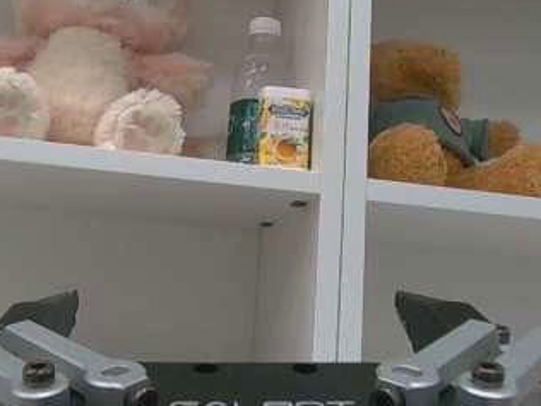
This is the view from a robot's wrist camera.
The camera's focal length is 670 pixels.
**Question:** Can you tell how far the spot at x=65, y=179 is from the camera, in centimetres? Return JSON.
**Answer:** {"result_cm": 54.4}

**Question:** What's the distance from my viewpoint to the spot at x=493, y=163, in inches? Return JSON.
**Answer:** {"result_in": 25.9}

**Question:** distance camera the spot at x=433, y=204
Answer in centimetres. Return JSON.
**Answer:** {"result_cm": 55.9}

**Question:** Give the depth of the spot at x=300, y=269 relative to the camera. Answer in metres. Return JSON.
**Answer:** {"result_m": 0.580}

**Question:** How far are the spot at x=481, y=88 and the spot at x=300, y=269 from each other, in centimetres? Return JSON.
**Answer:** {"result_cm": 42.2}

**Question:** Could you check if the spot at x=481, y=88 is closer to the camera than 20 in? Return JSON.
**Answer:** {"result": false}

